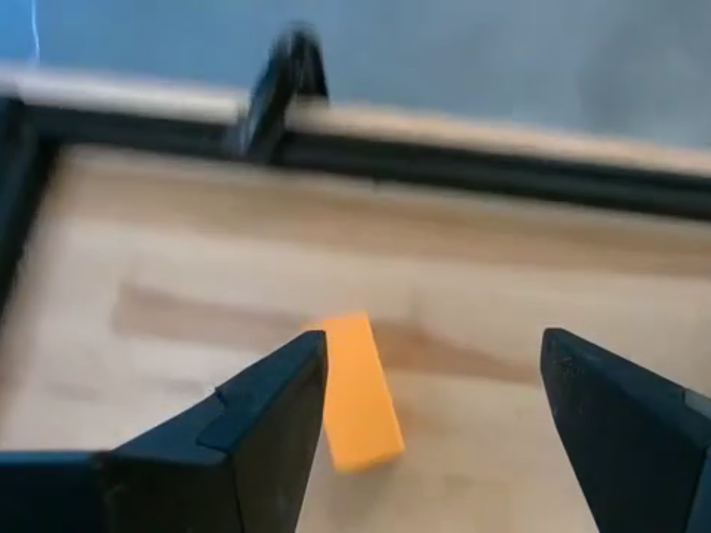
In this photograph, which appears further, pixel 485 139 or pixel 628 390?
pixel 485 139

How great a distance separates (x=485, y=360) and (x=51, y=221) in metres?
0.232

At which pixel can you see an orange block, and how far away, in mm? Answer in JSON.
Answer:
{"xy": [362, 393], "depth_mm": 199}

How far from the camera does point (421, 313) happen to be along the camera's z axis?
0.779 ft

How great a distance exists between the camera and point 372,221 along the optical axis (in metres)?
0.252

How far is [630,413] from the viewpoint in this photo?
69 mm

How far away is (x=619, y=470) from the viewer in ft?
0.237

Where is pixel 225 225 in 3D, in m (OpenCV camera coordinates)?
(-0.066, -0.021, 0.255)

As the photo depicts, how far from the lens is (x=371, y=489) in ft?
0.709

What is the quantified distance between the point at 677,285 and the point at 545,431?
0.105 metres

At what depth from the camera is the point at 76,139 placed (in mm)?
262

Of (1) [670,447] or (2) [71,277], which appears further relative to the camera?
(2) [71,277]

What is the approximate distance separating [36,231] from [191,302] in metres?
0.091

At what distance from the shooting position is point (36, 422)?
23.2 centimetres

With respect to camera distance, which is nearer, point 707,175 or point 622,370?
point 622,370

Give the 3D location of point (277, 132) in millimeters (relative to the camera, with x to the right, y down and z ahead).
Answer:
(-38, -66, 242)

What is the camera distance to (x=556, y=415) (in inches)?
3.74

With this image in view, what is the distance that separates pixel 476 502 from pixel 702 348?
5.41 inches
